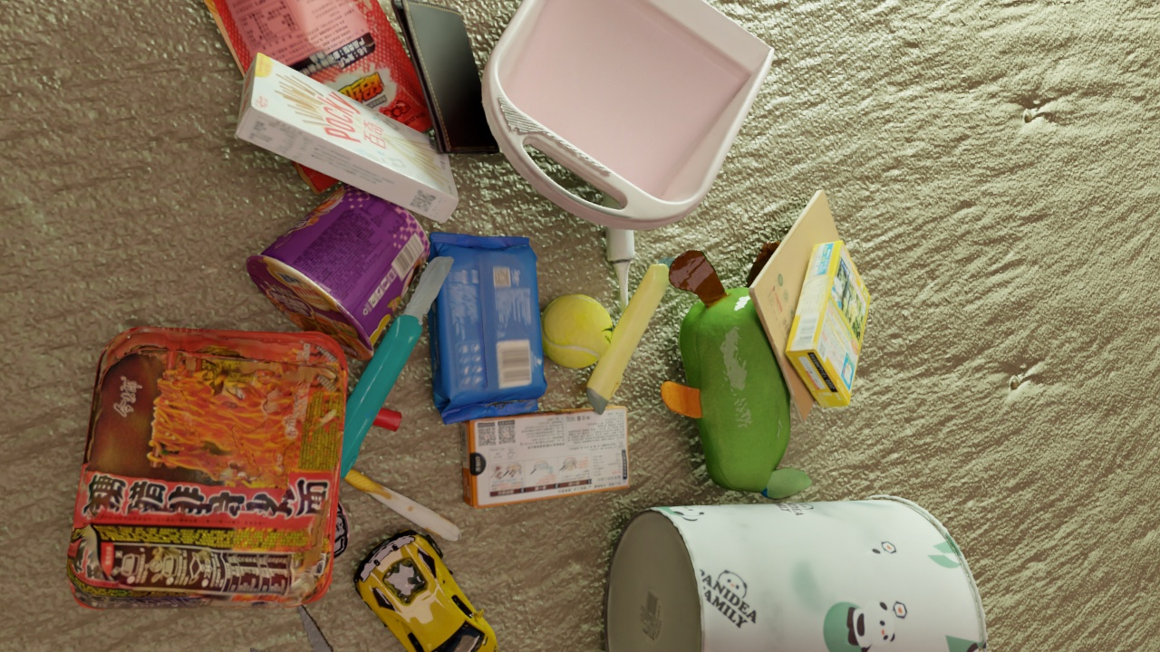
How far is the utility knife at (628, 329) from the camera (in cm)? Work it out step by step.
Edges: (663, 263), (591, 406)
Actual size across the line of sight: about 14.5 cm
Apparent size = sqrt((663 - 591)^2 + (406 - 263)^2) = 160 px
Focal length: about 830 px
Depth = focal length * actual size / apparent size = 830 * 14.5 / 160 = 75.2 cm
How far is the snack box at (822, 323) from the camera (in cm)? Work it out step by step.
Edges: (844, 246), (813, 399)
Actual size across the line of sight: about 15.0 cm
Apparent size = sqrt((844 - 813)^2 + (399 - 246)^2) = 156 px
Depth = focal length * actual size / apparent size = 830 * 15.0 / 156 = 79.8 cm
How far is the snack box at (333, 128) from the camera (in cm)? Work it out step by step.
Edges: (242, 91), (458, 198)
Actual size across the line of sight: about 17.5 cm
Apparent size = sqrt((458 - 242)^2 + (198 - 91)^2) = 241 px
Depth = focal length * actual size / apparent size = 830 * 17.5 / 241 = 60.3 cm
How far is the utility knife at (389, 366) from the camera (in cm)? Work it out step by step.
Edges: (451, 257), (340, 476)
Actual size across the line of sight: about 19.1 cm
Apparent size = sqrt((451 - 340)^2 + (476 - 257)^2) = 246 px
Depth = focal length * actual size / apparent size = 830 * 19.1 / 246 = 64.4 cm
